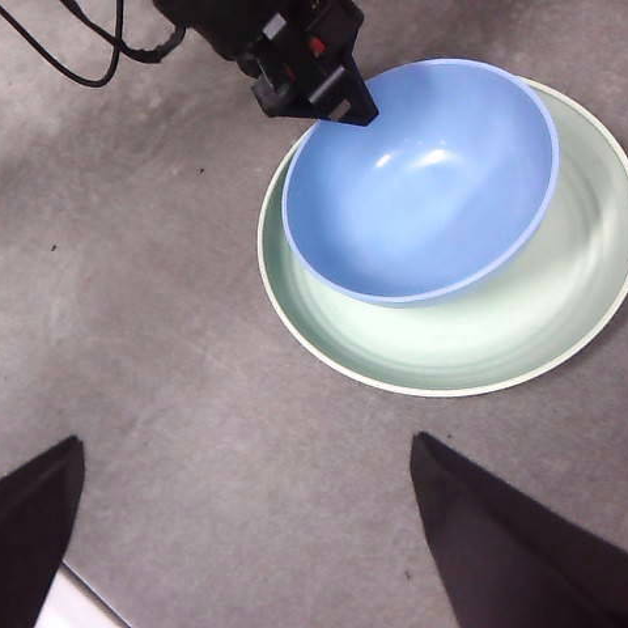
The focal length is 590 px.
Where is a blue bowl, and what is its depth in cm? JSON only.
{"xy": [410, 206], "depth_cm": 35.6}
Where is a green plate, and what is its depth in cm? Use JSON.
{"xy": [500, 334], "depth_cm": 31.5}
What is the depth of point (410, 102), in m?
0.343
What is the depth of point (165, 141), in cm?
43.1
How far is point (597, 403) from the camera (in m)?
0.293
